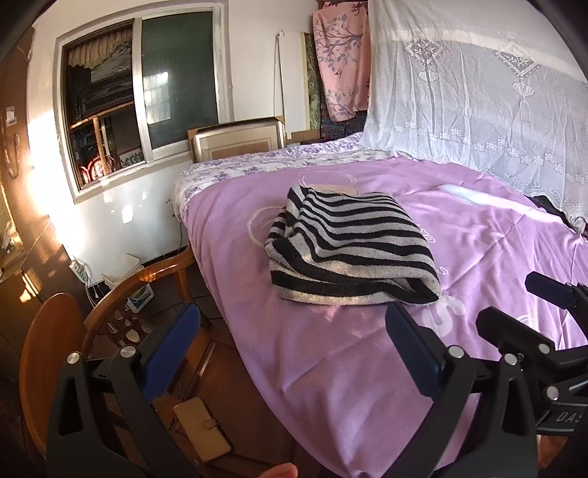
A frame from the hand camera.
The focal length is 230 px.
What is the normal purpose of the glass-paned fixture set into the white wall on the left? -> Letting in light and air
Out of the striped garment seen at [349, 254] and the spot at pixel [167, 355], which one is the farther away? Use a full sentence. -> Between the striped garment seen at [349, 254] and the spot at pixel [167, 355], the one lying at greater depth is the striped garment seen at [349, 254].
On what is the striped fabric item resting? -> On the purple bed cover
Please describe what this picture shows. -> A robotic or hand-held gripper is in front of a bed with a purple cover, on which a black-and-white striped fabric item lies, in a room with a window and wooden furniture.
